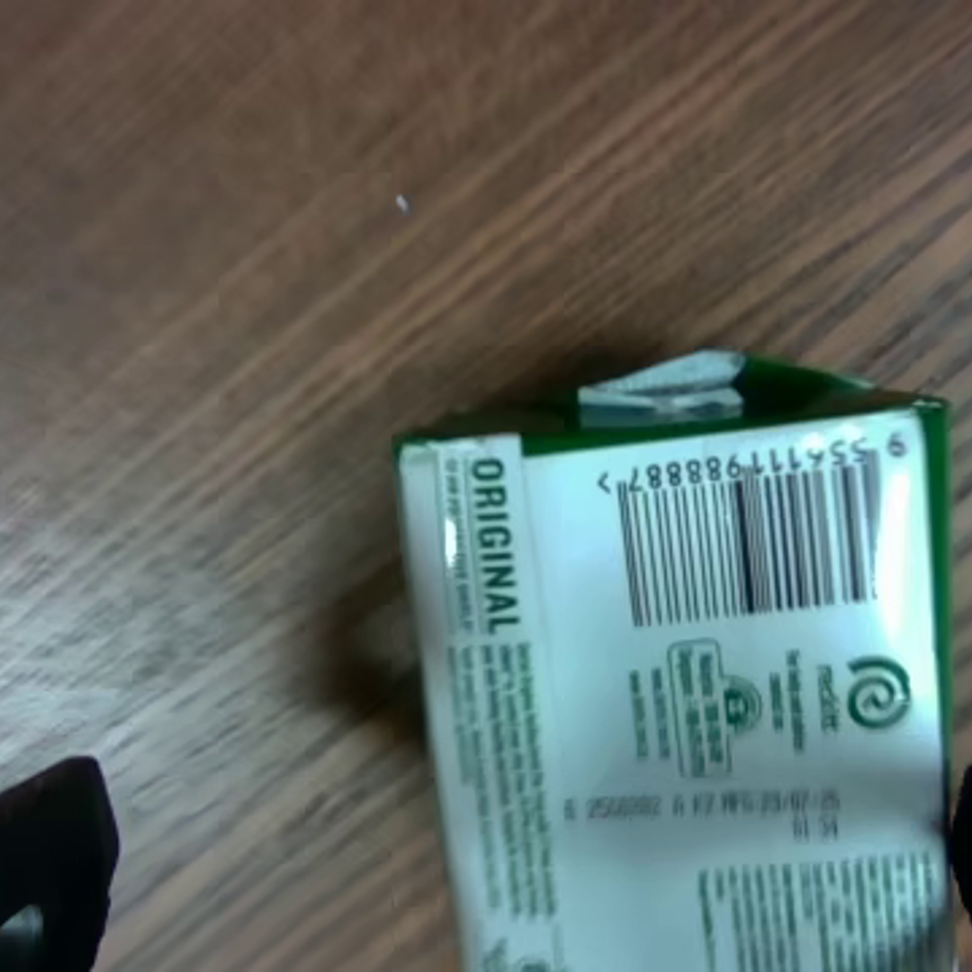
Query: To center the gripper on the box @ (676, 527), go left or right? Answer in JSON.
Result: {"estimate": "right"}
